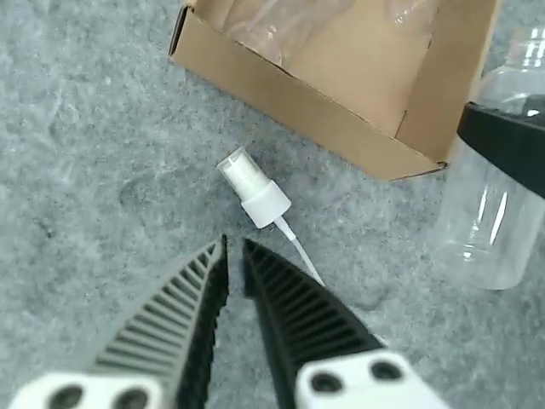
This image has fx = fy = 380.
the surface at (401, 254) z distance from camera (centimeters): 22.1
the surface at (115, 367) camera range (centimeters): 8.0
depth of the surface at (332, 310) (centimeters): 9.8
